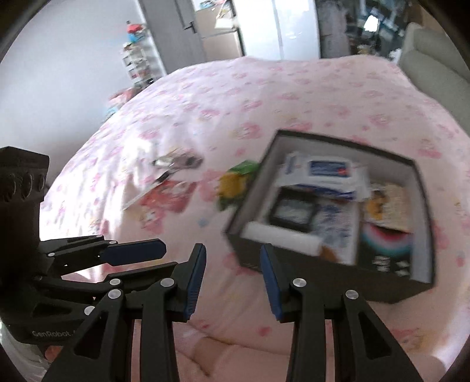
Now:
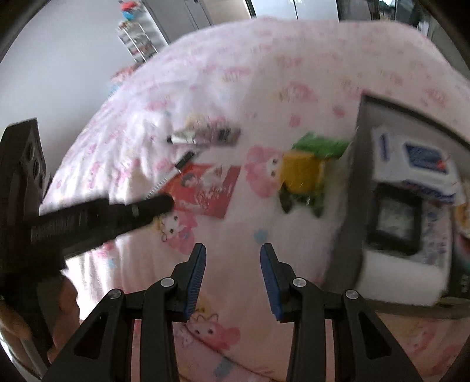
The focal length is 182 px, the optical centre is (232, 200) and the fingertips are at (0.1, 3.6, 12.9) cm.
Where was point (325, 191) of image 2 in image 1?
[246, 195]
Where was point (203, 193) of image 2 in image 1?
[172, 198]
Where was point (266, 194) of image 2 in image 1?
[211, 198]
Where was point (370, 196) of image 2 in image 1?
[271, 197]
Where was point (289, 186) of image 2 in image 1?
[222, 193]
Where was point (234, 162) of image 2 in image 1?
[194, 179]
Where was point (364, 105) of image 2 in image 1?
[278, 138]
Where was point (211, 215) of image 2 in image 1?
[175, 210]
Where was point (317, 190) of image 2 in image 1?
[240, 195]
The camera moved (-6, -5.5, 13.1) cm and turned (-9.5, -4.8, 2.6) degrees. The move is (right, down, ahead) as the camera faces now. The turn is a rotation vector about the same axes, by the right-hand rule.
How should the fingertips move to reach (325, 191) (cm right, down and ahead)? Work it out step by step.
Match in image 1: (246, 195)
Lens distortion: too large to triangulate
Estimated depth ~ 21.2 cm
Right of the camera ~ 12.0 cm
Down from the camera ~ -1.2 cm
Offset = (right, down, depth) - fingertips = (12.0, -1.2, 21.2) - (0.1, 3.6, 12.9) = (11.9, -4.8, 8.3) cm
Is that point where the fingertips would close? no
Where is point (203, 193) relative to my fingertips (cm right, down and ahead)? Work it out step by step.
Match in image 1: (172, 198)
Lens distortion: small
Corrected for the turn = (172, 198) rotated by (9.5, 4.8, -2.6) degrees = (187, 170)
Disparity in y = 170 - 193 = -23 px
Pixels from centre = 170 - 200 = -30 px
Depth = (focal length * move down - pixels from centre * move ahead) / disparity = (182 * (-5.5) - (-30) * 13.1) / (-23) = (-1001 - (-393)) / (-23) = -608 / (-23) = 26.4 cm
Right of the camera = (x - centre x) * depth / focal length = (203 - 232) * 26.4 / 182 = -4.2 cm
Down from the camera = (y - centre y) * depth / focal length = (193 - 200) * 26.4 / 182 = -1.0 cm
Offset = (right, down, depth) - fingertips = (-4.2, -1.0, 26.4) - (0.1, 3.6, 12.9) = (-4.3, -4.6, 13.5) cm
Is that point where the fingertips would close? no
